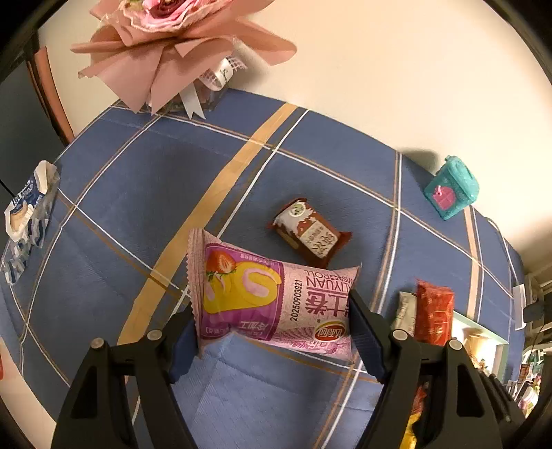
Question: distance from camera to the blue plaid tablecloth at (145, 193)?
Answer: ~23.9 cm

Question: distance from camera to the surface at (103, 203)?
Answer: ~22.5 cm

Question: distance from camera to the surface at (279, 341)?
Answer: ~9.1 cm

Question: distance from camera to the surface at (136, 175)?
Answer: ~24.9 cm

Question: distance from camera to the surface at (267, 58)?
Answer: ~20.2 cm

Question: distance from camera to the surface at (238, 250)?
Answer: ~10.1 cm

